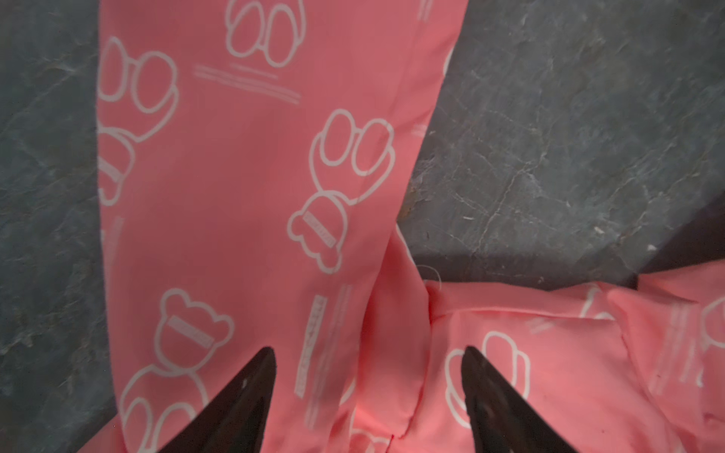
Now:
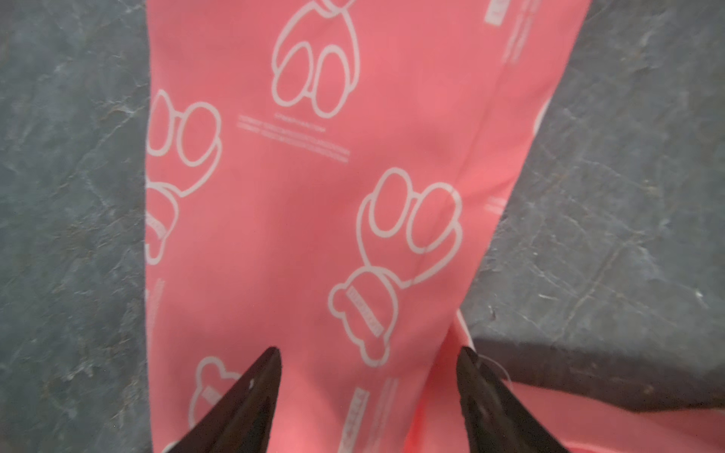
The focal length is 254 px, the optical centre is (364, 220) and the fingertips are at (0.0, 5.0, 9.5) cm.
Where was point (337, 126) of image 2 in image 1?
[288, 74]
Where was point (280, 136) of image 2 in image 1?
[236, 82]
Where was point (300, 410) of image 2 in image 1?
[265, 324]
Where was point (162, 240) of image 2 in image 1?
[118, 182]
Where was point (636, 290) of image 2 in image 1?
[528, 206]
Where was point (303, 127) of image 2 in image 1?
[257, 75]
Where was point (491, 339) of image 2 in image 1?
[428, 255]
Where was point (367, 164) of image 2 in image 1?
[316, 106]
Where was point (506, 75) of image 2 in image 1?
[421, 30]
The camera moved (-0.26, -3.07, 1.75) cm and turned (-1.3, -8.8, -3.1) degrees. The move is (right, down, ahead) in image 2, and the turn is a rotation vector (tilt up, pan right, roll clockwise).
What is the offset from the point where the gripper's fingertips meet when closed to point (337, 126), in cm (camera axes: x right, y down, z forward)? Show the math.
Same point in image 1: (288, 74)
Lens distortion: small, but non-square pixels can throw off triangulation
Estimated depth ≈ 9.9 cm
Right of the camera ≈ -1.1 cm
Down from the camera ≈ -3.5 cm
Offset = (right, down, depth) - fingertips = (-1.1, -3.5, 9.9) - (0.0, 5.0, 9.5) = (-1.1, -8.5, 0.4) cm
Between the fingers? no
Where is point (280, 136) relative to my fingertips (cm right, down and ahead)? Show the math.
Same point in image 1: (236, 82)
Lens distortion: small, but non-square pixels can throw off triangulation
Estimated depth ≈ 10.2 cm
Right of the camera ≈ -3.4 cm
Down from the camera ≈ -3.2 cm
Offset = (right, down, depth) - fingertips = (-3.4, -3.2, 10.2) - (0.0, 5.0, 9.5) = (-3.4, -8.2, 0.7) cm
Between the fingers? no
